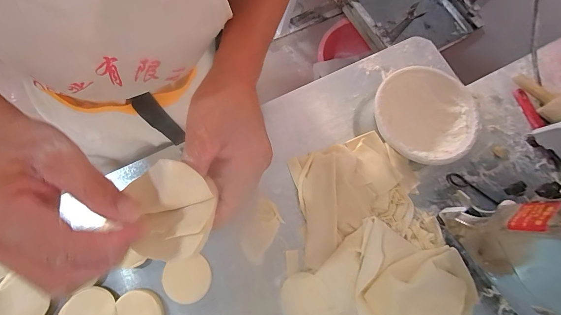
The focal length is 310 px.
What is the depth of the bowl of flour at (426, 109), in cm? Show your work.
Endpoints: (374, 117), (479, 117)
Real size ≈ 20.7 cm
Size in the image = 479 - 374 = 105 px
Distance from the camera = focal length * real size / size in the image = 310 * 20.7 / 105 = 61.1 cm
